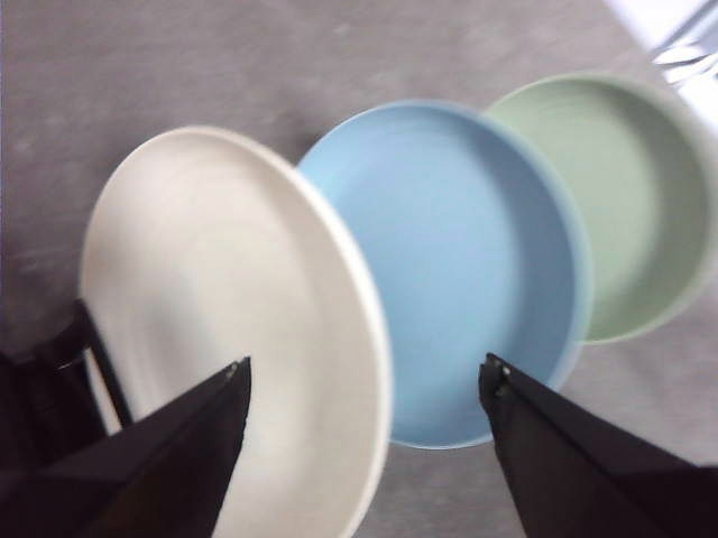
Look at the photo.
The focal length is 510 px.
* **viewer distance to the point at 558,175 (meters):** 0.391
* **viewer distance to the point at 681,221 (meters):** 0.343
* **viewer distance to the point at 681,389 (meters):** 0.485
